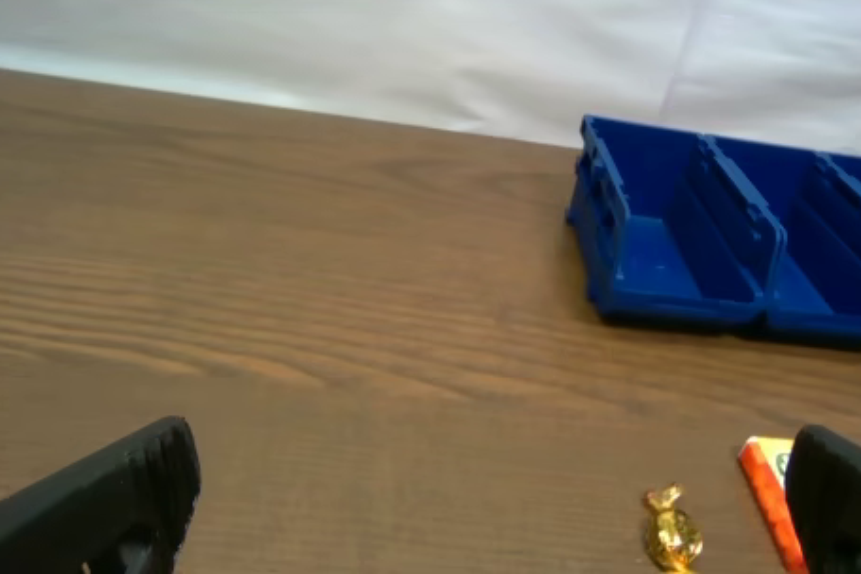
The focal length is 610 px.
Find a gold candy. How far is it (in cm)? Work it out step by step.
Location: (671, 533)
Edges: (646, 528), (697, 528)
Apparent size = 697 − 646 = 51 px
True size ≈ 2.2 cm
Depth = focal length × true size / apparent size = 610 × 2.2 / 51 = 26.3 cm
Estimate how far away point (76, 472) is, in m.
0.078
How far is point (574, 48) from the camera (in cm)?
55.8
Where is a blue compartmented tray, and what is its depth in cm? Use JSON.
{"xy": [801, 242], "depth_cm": 48.2}
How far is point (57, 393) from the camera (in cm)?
28.4
